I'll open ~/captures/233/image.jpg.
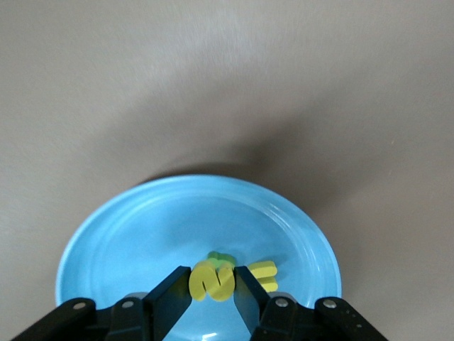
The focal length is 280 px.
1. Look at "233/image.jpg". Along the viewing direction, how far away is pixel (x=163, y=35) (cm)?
16.0 cm
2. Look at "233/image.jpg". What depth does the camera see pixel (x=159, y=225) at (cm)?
18.8 cm
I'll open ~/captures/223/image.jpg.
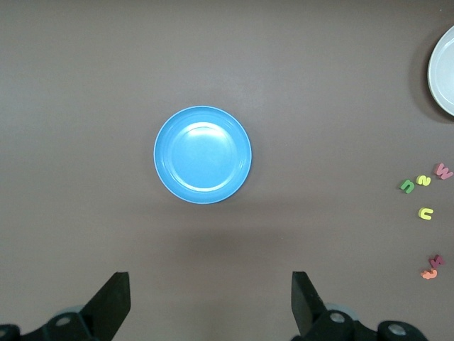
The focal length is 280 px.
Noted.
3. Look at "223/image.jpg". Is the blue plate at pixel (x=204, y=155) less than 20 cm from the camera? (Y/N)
N
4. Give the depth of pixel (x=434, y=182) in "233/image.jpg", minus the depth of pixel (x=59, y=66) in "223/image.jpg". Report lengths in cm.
-36.4 cm
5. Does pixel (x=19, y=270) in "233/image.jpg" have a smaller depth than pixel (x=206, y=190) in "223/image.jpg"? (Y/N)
Y
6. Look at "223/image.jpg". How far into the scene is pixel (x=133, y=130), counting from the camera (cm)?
57.2 cm
